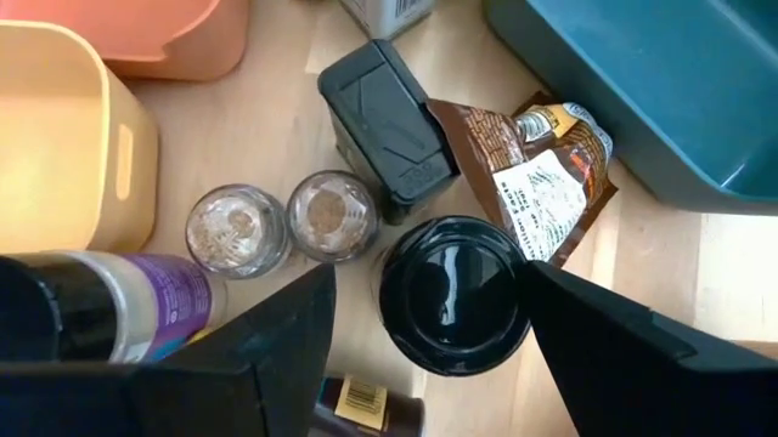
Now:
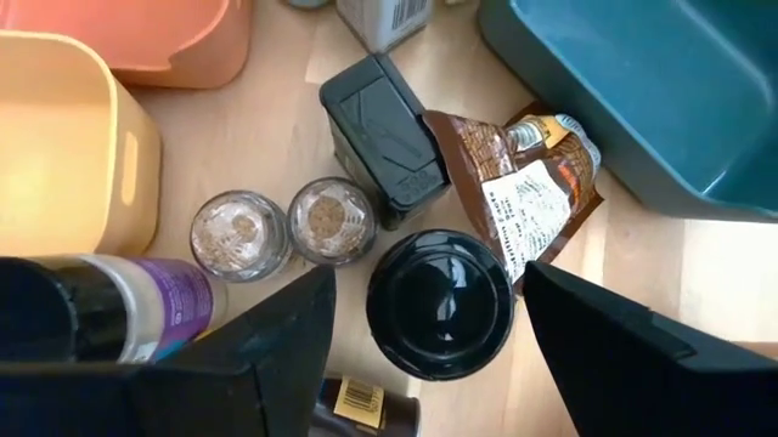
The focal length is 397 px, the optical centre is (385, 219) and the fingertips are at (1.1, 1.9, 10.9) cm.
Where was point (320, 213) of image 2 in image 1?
[320, 207]
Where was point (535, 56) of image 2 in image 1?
[545, 42]
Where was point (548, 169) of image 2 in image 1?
[560, 158]
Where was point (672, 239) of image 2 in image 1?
[689, 234]
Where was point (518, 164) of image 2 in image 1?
[528, 154]
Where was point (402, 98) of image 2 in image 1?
[405, 86]
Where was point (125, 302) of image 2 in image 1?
[115, 301]
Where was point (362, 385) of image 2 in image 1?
[365, 385]
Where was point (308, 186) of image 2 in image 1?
[307, 179]
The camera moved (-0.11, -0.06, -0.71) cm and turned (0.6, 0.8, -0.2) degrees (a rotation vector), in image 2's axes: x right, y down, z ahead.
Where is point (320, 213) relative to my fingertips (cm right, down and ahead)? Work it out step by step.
Same point in image 1: (320, 207)
Lens distortion: small
Corrected for the turn = (320, 207) rotated by (-0.6, -0.8, 0.2) degrees = (314, 211)
Disparity in x = 314 - 320 = -6 px, too small to triangulate
Depth by eye ≈ 16.2 cm
Right of the camera = (x - centre x) × depth / focal length = (320 - 385) × 16.2 / 397 = -2.7 cm
Down from the camera = (y - centre y) × depth / focal length = (213 - 219) × 16.2 / 397 = -0.2 cm
Offset = (right, down, depth) - fingertips = (-2.7, -0.2, 16.2) - (1.1, 1.9, 10.9) = (-3.8, -2.1, 5.3) cm
Between the fingers? no
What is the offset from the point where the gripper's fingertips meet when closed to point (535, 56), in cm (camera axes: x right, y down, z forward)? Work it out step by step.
Same point in image 1: (545, 42)
Lens distortion: small
Corrected for the turn = (545, 42) rotated by (-0.6, -0.8, 0.2) degrees = (538, 48)
Disparity in y = 48 - 56 = -8 px, too small to triangulate
Depth by eye ≈ 19.8 cm
Right of the camera = (x - centre x) × depth / focal length = (535 - 385) × 19.8 / 397 = 7.5 cm
Down from the camera = (y - centre y) × depth / focal length = (56 - 219) × 19.8 / 397 = -8.1 cm
Offset = (right, down, depth) - fingertips = (7.5, -8.1, 19.8) - (1.1, 1.9, 10.9) = (6.4, -10.0, 8.9) cm
Between the fingers? no
